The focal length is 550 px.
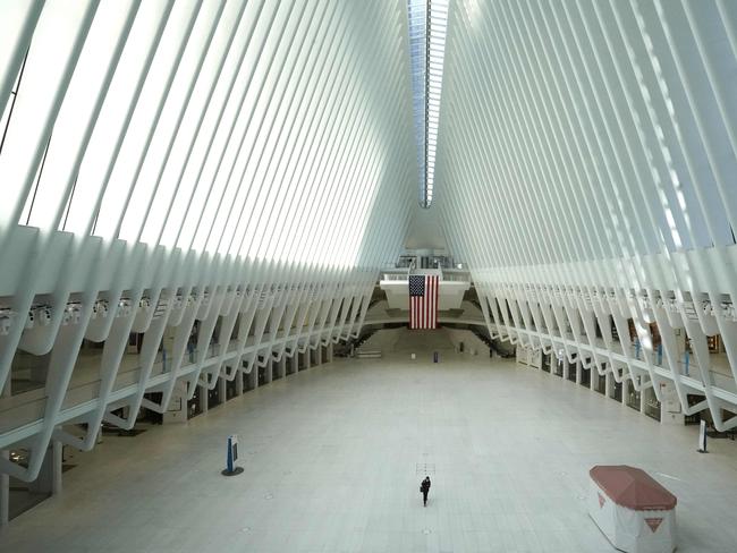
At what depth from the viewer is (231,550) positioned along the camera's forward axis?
36.2 feet

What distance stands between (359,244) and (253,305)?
40.3 feet

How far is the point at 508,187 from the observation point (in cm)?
2348

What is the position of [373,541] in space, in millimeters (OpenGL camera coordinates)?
(107, -5530, -11414)

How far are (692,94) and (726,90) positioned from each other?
782 mm

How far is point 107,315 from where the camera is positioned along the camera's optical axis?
1100 centimetres

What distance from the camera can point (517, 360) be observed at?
3653 centimetres

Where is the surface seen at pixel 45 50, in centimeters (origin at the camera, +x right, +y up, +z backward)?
(-423, 297, -716)

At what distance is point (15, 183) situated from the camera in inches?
284

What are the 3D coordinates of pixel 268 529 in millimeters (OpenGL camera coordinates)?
(-2191, -5532, -11930)

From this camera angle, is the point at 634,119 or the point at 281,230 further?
the point at 281,230

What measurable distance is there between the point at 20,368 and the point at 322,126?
40.2 ft

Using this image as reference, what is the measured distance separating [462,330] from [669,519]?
1326 inches

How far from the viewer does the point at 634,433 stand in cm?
1917

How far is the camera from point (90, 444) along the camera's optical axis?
39.1 feet

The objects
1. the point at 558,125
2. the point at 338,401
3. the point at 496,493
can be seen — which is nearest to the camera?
the point at 496,493

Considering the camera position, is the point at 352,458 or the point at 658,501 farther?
the point at 352,458

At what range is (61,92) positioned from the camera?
23.1 ft

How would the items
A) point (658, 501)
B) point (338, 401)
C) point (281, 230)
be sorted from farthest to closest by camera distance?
point (338, 401)
point (281, 230)
point (658, 501)

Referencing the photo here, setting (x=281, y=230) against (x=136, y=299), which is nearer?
(x=136, y=299)

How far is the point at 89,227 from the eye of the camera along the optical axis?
9.18 m

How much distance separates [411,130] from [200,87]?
23455mm

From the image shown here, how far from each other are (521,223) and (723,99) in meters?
15.5
